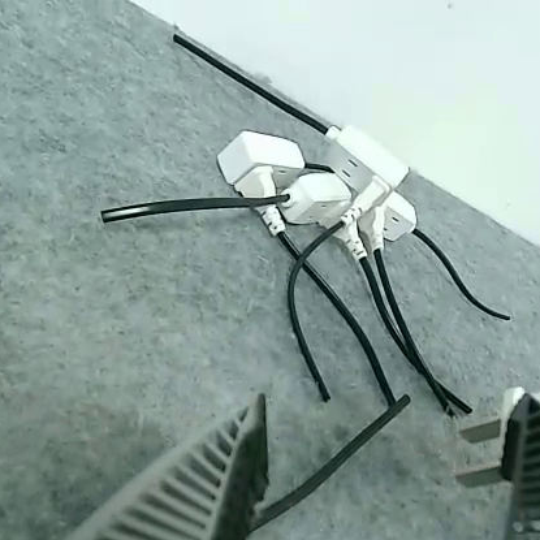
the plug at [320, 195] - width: 1.3 in
